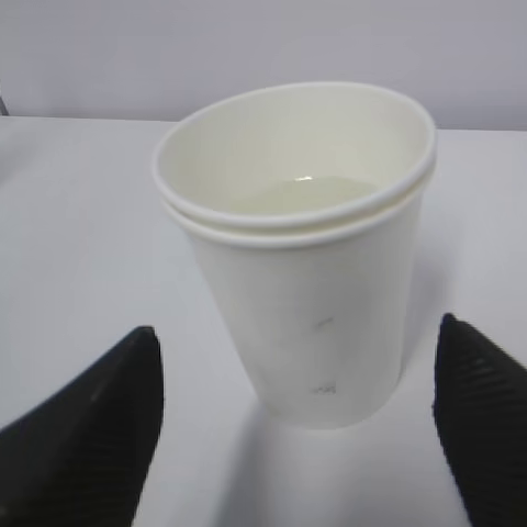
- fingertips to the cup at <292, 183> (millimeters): 80
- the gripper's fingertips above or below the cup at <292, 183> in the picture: below
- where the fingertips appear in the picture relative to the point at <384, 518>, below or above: above
